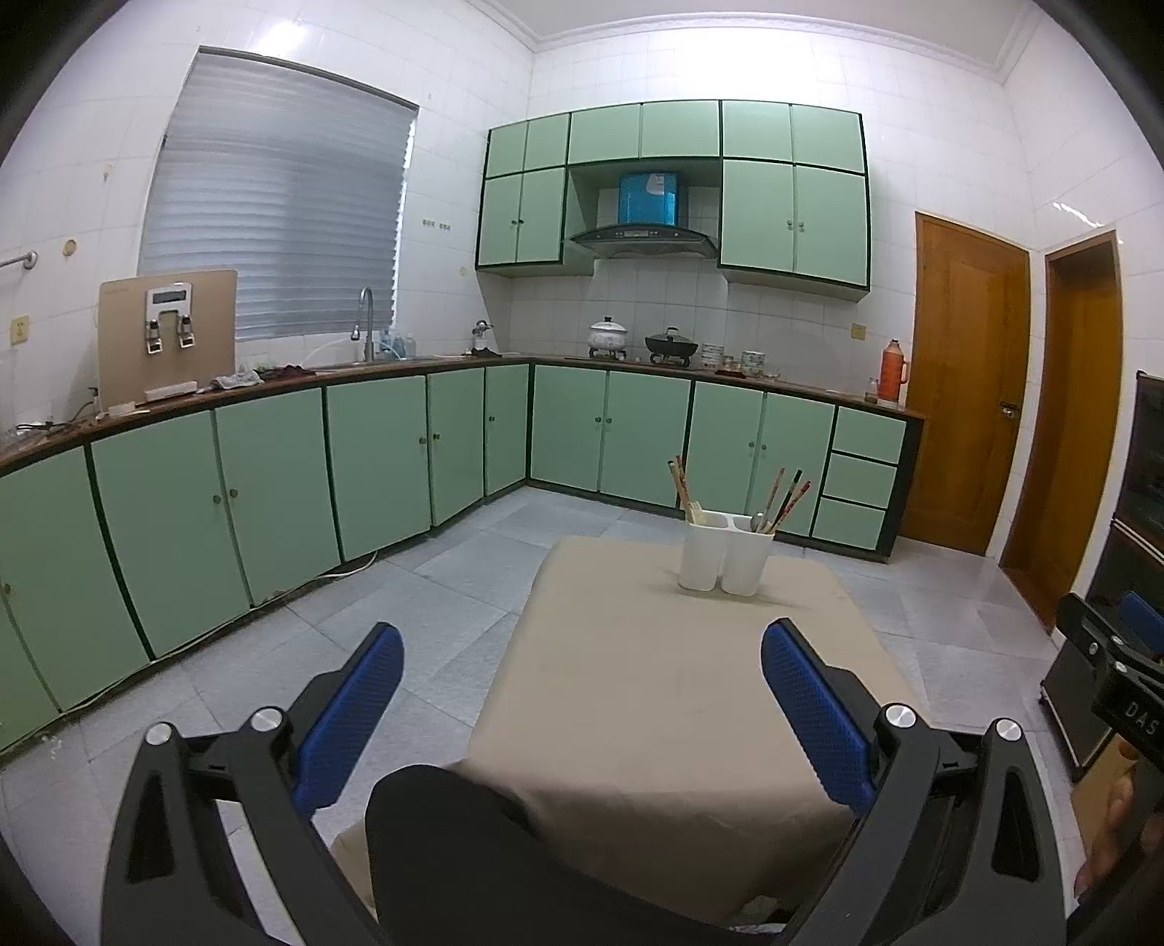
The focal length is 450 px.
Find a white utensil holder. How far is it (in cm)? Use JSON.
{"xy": [705, 543], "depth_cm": 70.7}
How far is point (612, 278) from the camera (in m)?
2.681
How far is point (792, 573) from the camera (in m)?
0.808
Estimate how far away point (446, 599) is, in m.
1.536
